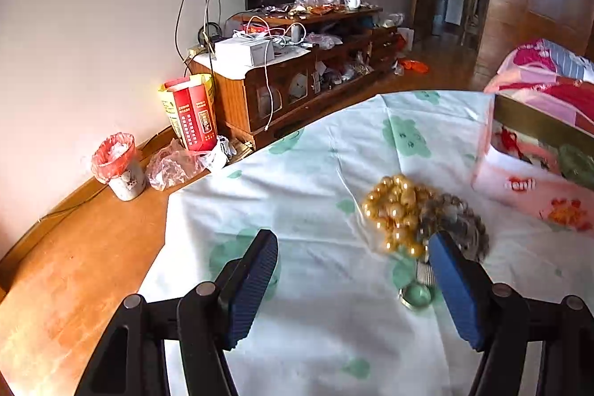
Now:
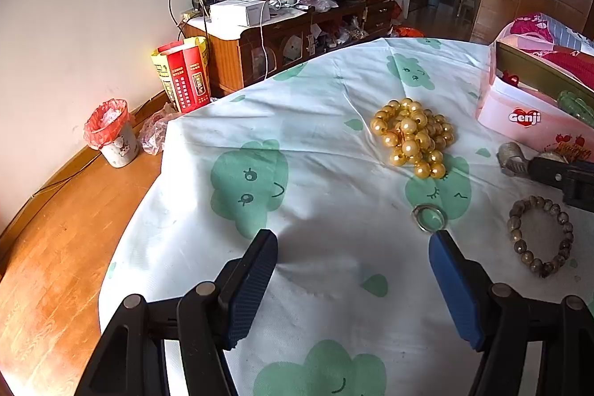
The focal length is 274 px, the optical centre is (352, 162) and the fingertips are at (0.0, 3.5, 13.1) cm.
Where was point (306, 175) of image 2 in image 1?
[297, 264]
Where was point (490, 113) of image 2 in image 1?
[484, 181]
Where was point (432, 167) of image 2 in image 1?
[420, 249]
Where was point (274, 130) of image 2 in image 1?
[268, 216]
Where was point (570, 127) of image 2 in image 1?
[565, 192]
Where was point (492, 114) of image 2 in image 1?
[487, 182]
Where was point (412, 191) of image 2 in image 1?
[399, 275]
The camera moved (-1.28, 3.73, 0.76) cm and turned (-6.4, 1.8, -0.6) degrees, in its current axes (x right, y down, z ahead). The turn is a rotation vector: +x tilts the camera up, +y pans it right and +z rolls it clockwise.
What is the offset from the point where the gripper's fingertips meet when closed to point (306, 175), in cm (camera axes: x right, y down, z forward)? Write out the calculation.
Same point in image 1: (297, 264)
Lens distortion: too large to triangulate
Depth ~ 15.5 cm
Right of the camera = (x - centre x) * depth / focal length = (306 - 352) * 15.5 / 274 = -2.6 cm
Down from the camera = (y - centre y) * depth / focal length = (175 - 162) * 15.5 / 274 = 0.7 cm
From the fingertips = (right, down, depth) - fingertips = (-2.6, 0.7, 15.5) - (0.0, 3.5, 13.1) = (-2.6, -2.8, 2.4) cm
Between the fingers? no
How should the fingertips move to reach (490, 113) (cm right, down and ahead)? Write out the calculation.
Same point in image 1: (484, 181)
Lens distortion: too large to triangulate
Depth ~ 22.3 cm
Right of the camera ~ 12.5 cm
Down from the camera ~ -4.5 cm
From the fingertips = (right, down, depth) - fingertips = (12.5, -4.5, 22.3) - (0.0, 3.5, 13.1) = (12.5, -8.0, 9.2) cm
Between the fingers? no
